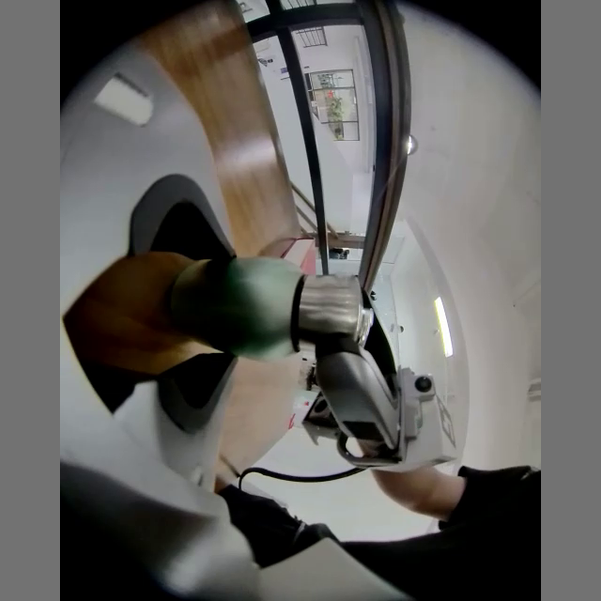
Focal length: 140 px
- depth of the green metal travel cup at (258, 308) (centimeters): 8.4
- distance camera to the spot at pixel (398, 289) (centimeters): 340.8
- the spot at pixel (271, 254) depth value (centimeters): 24.4
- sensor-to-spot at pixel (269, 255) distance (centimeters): 23.9
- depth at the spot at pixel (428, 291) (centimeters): 306.2
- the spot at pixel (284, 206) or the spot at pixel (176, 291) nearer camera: spot at pixel (176, 291)
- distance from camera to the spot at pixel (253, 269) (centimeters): 9.2
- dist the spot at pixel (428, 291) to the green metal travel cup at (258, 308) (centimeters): 459.9
